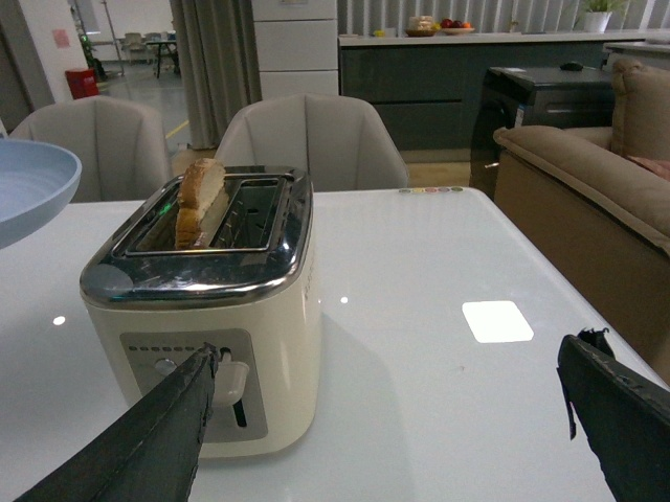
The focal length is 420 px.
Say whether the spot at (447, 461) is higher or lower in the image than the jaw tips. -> lower
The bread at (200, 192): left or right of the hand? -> left
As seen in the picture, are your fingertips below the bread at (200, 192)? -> yes
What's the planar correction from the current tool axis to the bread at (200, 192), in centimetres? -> left by 11.6 centimetres / down by 5.2 centimetres
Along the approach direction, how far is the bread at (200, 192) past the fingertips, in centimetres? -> 23.3 centimetres
